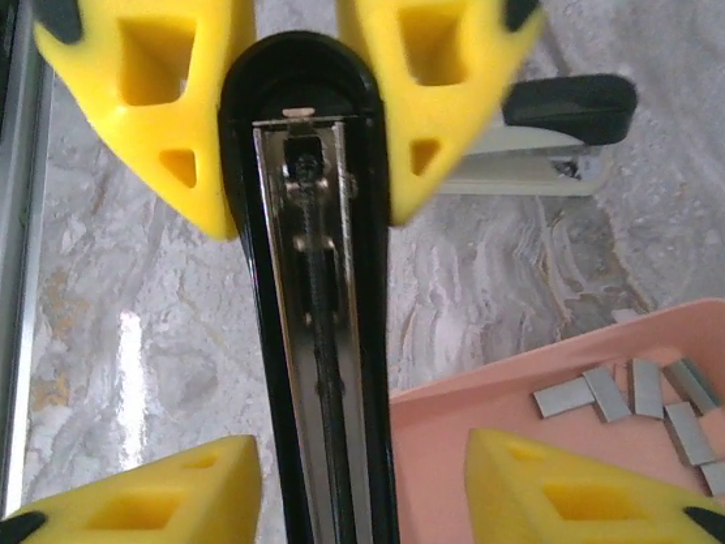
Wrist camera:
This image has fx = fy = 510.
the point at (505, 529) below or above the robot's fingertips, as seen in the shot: below
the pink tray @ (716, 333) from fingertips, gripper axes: 16 centimeters right, 5 centimeters down, 12 centimeters forward
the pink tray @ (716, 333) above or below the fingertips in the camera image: above
